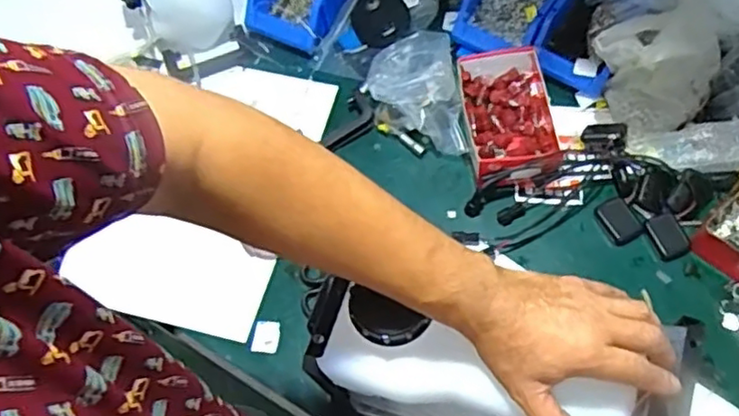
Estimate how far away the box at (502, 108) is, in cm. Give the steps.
Opposite edges: (492, 52), (520, 170)
True size ≈ 16.4 cm
Size in pixels = sqrt((520 - 492)^2 + (170 - 52)^2) = 121 px
Focal length ≈ 640 px
Distance from the camera = focal length * true size / size in pixels = 640 * 16.4 / 121 = 86.7 cm
